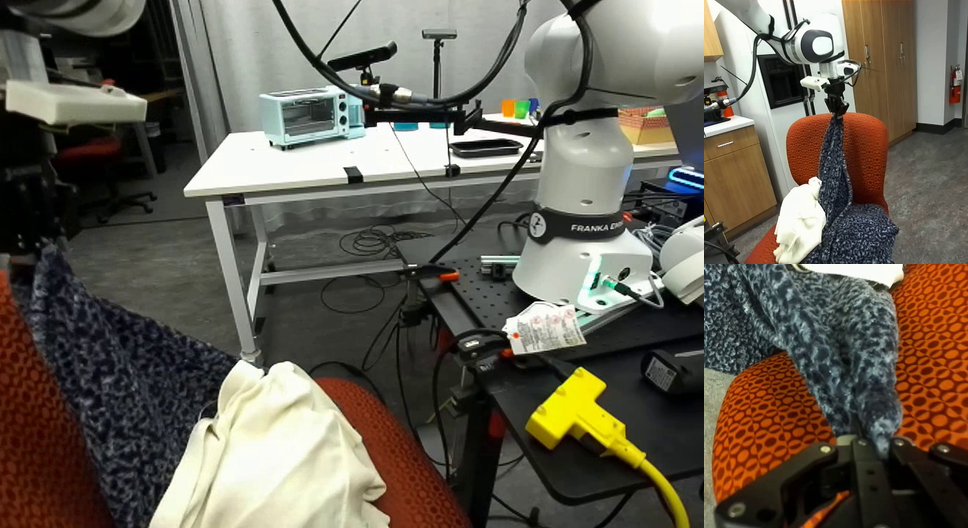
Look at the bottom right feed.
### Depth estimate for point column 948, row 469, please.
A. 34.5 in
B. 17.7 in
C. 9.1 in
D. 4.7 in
D.

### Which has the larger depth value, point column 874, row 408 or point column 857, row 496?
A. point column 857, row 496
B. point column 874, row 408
B.

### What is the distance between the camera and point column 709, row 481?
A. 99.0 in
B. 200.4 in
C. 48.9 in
C.

